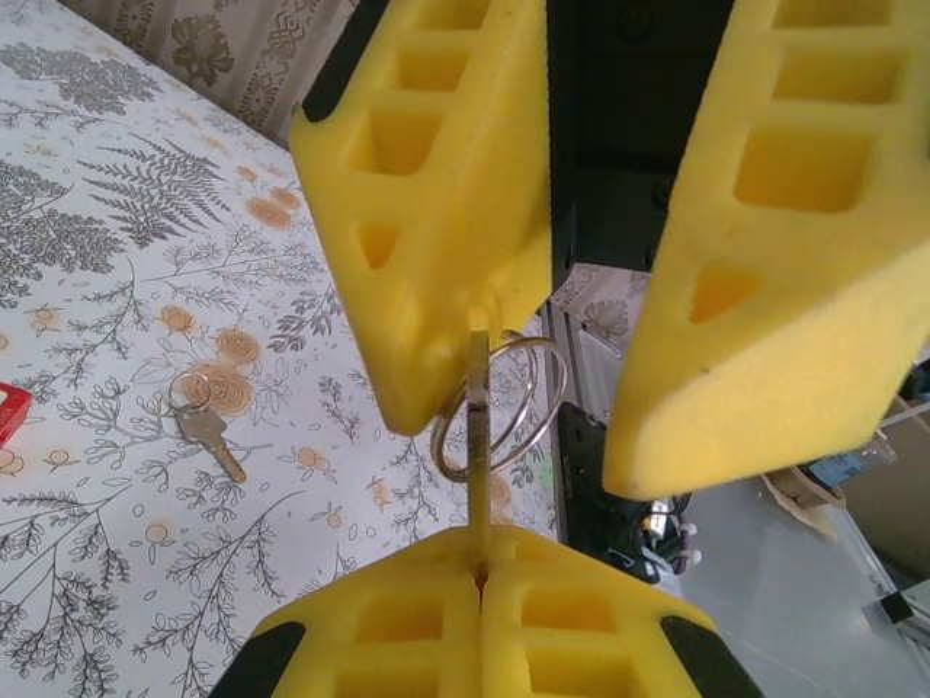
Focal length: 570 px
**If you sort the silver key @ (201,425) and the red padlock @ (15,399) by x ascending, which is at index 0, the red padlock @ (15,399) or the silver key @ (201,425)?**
the red padlock

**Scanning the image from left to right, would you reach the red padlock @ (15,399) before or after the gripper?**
before

